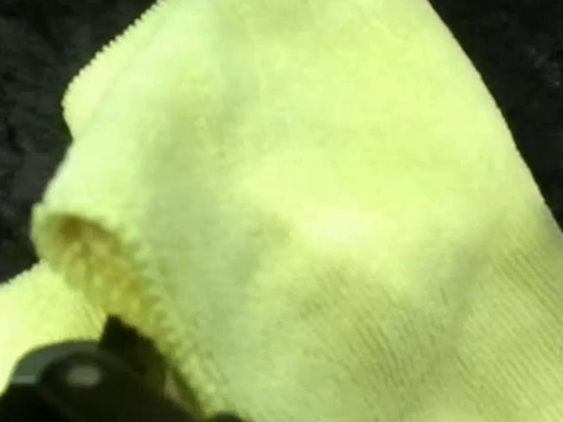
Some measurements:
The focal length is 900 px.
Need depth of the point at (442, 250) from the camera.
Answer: The depth is 17.4 cm.
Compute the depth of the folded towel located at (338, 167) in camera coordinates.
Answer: It's about 16.7 cm away.
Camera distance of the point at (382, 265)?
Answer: I'd say 16.6 cm.
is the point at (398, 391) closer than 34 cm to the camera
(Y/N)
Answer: Y
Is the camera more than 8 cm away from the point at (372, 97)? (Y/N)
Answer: Y
